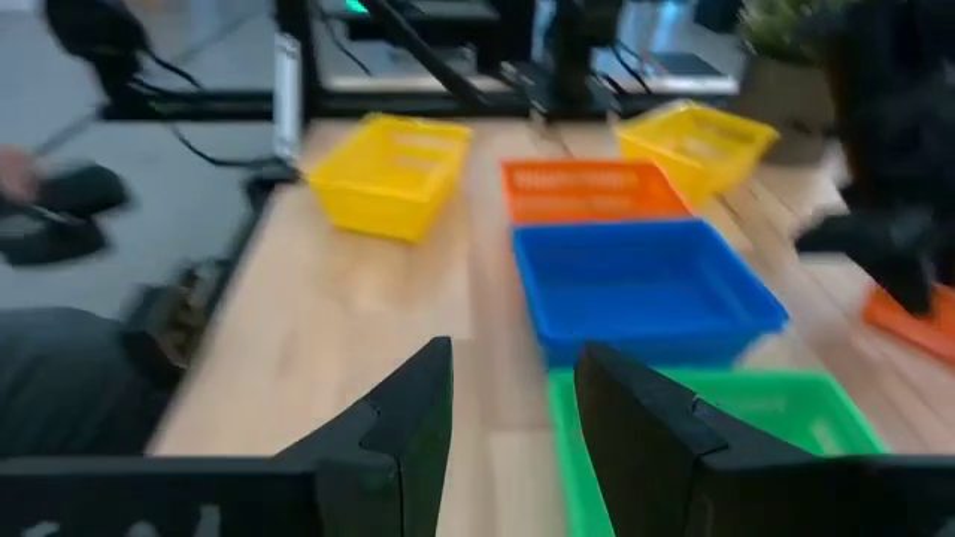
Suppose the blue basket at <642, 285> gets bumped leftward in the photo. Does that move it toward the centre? yes
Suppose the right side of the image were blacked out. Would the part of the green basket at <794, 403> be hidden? yes
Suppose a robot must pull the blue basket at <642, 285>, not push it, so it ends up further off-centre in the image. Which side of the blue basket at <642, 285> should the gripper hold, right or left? right
